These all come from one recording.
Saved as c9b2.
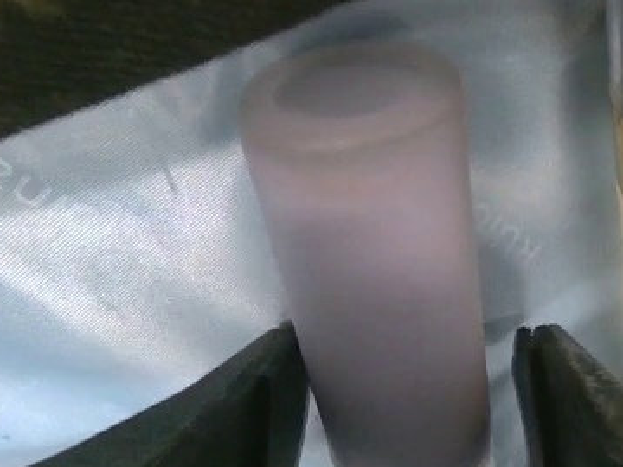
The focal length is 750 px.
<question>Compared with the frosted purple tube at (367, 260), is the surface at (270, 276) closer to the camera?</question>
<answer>no</answer>
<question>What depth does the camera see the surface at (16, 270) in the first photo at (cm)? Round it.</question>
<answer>15 cm</answer>
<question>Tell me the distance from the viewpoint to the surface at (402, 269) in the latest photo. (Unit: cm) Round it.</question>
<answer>10 cm</answer>
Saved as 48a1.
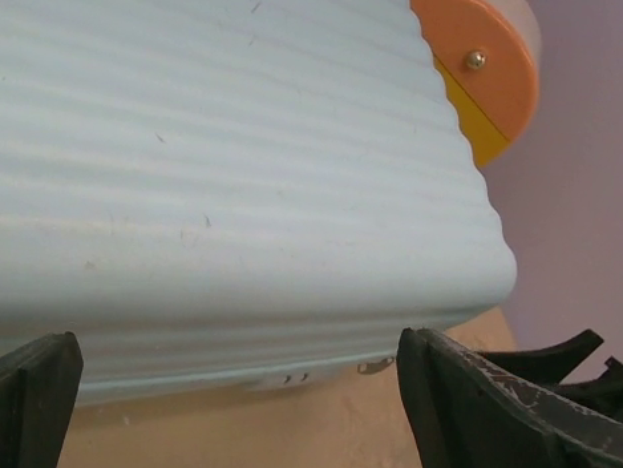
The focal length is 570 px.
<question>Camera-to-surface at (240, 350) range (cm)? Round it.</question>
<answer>29 cm</answer>
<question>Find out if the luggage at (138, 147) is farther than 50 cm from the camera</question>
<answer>no</answer>
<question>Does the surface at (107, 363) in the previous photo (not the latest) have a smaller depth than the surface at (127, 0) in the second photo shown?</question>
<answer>yes</answer>
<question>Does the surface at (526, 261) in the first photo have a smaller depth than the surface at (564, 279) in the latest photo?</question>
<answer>yes</answer>
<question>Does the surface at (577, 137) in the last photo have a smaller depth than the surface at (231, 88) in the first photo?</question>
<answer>no</answer>
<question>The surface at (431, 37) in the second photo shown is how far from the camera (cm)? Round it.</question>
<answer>67 cm</answer>
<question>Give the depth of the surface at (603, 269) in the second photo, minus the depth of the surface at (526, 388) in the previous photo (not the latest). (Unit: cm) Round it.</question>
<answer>66 cm</answer>
